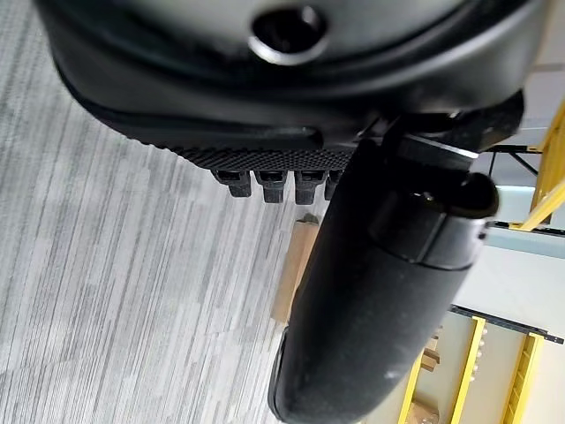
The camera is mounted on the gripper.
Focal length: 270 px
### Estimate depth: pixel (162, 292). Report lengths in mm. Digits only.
840

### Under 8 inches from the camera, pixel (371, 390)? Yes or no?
Yes.

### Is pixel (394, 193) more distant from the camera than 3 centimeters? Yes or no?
Yes.

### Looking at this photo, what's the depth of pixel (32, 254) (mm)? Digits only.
553

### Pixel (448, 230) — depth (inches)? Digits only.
2.4

